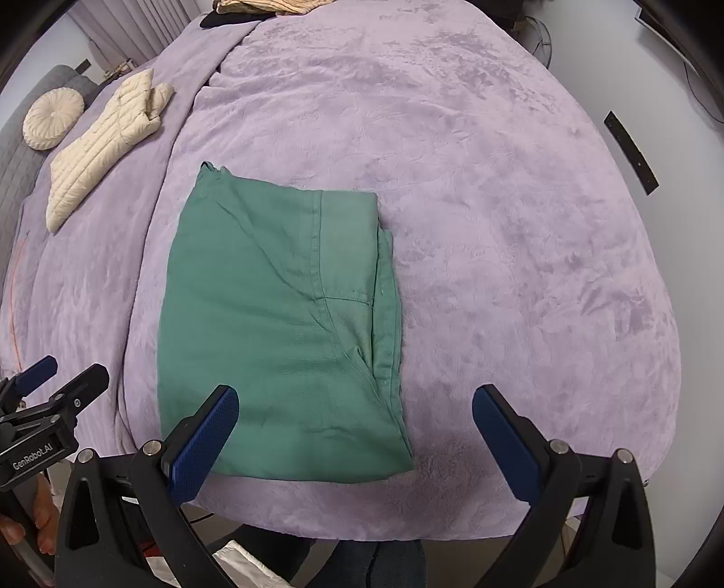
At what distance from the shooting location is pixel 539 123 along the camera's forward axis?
281 millimetres

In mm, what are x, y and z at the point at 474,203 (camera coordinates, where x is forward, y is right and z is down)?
(278, 134, -118)

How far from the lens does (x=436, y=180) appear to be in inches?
11.56

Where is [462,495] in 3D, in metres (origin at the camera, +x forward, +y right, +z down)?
(0.208, 0.102, 0.178)

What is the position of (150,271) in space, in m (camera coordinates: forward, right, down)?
(0.315, -0.288, -0.053)

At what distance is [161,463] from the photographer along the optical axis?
0.179 feet

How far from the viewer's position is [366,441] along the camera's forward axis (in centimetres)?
19.1

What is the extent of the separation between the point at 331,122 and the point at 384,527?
19.66 inches

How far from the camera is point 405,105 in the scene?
1.041 feet

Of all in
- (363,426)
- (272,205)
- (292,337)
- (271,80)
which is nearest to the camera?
(363,426)

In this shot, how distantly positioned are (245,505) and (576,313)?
40.3cm

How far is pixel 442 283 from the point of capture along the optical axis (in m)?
0.263

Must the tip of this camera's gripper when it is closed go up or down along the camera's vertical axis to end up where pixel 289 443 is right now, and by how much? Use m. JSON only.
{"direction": "down", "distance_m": 0.071}

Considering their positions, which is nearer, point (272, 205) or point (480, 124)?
point (272, 205)

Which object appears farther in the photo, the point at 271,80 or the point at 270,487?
the point at 271,80

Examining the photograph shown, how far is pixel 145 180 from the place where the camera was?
1.151 ft

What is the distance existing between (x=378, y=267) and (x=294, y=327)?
0.086 metres

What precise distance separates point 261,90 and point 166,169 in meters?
0.219

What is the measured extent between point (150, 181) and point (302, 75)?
316 millimetres

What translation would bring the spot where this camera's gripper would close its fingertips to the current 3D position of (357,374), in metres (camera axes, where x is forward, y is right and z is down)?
(0.078, 0.001, 0.013)

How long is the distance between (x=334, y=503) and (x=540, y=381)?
0.230 m

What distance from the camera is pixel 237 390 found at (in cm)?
21.0

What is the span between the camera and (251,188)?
259mm

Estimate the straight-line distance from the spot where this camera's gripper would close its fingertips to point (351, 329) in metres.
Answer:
0.089

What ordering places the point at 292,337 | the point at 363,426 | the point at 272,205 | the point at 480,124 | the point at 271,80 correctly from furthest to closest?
the point at 271,80
the point at 480,124
the point at 272,205
the point at 292,337
the point at 363,426

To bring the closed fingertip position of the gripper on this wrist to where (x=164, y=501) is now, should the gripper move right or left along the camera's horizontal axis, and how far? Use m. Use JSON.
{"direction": "left", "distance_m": 0.046}

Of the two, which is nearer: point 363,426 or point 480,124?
point 363,426
